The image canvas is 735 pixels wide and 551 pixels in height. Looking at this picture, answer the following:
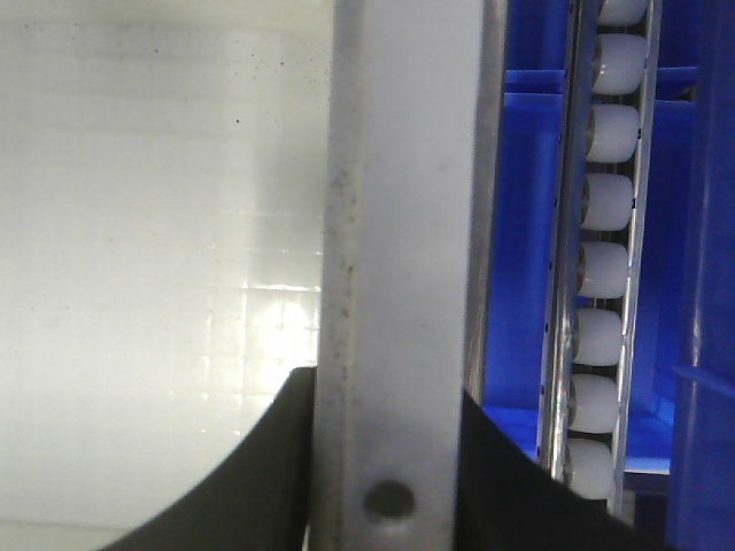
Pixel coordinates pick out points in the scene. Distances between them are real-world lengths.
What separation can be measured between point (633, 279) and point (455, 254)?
261 millimetres

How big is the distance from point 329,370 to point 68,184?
0.27m

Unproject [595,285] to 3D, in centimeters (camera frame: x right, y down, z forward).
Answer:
(12.1, 1.6, 30.4)

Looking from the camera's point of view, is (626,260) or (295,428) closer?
(295,428)

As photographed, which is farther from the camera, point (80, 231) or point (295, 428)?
point (80, 231)

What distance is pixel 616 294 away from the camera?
30.4cm

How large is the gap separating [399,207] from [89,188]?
0.26 meters

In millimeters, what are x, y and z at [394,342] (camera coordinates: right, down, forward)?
(4, 12, 75)

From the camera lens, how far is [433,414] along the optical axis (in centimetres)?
7.3

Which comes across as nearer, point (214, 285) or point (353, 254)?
point (353, 254)

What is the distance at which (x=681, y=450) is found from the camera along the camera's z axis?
28.3 centimetres

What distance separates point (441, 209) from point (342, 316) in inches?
0.78

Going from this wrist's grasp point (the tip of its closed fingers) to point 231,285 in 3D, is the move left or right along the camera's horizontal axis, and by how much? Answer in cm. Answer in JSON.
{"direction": "left", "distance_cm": 7.0}

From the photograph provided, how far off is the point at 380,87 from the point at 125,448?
10.92 inches

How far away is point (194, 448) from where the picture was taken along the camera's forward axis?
29.1 centimetres

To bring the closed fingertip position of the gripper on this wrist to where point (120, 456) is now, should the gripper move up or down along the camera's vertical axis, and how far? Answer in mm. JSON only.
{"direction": "down", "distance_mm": 72}

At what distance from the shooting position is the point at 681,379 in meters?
0.28

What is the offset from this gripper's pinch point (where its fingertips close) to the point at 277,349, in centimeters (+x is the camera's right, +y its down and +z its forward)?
(-4.6, 1.8, 16.9)

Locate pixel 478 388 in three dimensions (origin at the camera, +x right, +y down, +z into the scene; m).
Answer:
(0.051, 0.062, 0.264)

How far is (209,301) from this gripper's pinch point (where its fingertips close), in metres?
0.19

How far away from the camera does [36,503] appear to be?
29.4 cm

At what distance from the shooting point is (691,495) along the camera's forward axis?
10.99 inches

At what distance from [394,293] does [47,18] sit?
300 millimetres

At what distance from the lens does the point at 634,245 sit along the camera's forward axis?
0.30 metres

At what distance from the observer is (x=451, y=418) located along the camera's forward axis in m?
0.07
